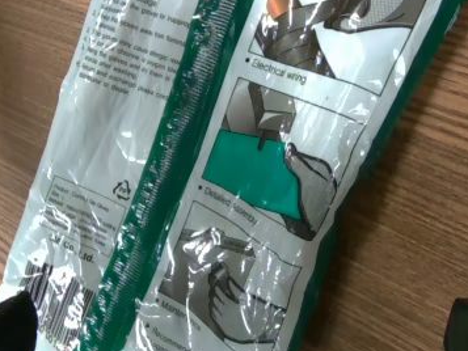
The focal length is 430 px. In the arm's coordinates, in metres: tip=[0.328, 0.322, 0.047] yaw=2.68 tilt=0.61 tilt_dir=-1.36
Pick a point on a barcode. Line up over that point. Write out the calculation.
Barcode: pixel (63, 299)
Going straight down, the gripper lands at: (292, 281)
Offset right in the image: about -0.100 m
Offset up in the image: about -0.019 m
Image right, in the arm's axes = (cos(yaw), sin(yaw)) = (cos(2.68), sin(2.68)) = (-0.895, 0.445)
Image up, in the arm's axes = (-sin(yaw), cos(yaw)) = (-0.445, -0.895)
Move = offset right * image right + offset up * image up = -0.100 * (-0.895, 0.445) + (-0.019) * (-0.445, -0.895) = (0.098, -0.027) m
New position = tip + move = (0.328, 0.322) + (0.098, -0.027) = (0.426, 0.295) m
Distance to move = sqrt(0.098^2 + (-0.027)^2) = 0.102 m
Lined up before the move (within 0.02 m)? 0.102 >= 0.02, so no
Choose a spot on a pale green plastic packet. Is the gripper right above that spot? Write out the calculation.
Pale green plastic packet: pixel (325, 15)
Going straight down, the gripper lands at: (292, 281)
Offset right in the image: about 0.010 m
Offset up in the image: about 0.081 m
Image right, in the arm's axes = (cos(yaw), sin(yaw)) = (cos(2.68), sin(2.68)) = (-0.895, 0.445)
Image up, in the arm's axes = (-sin(yaw), cos(yaw)) = (-0.445, -0.895)
Move = offset right * image right + offset up * image up = 0.010 * (-0.895, 0.445) + 0.081 * (-0.445, -0.895) = (-0.045, -0.068) m
New position = tip + move = (0.328, 0.322) + (-0.045, -0.068) = (0.283, 0.254) m
Distance to move = sqrt((-0.045)^2 + (-0.068)^2) = 0.082 m
Lined up (within 0.02 m)? 0.082 >= 0.02, so no
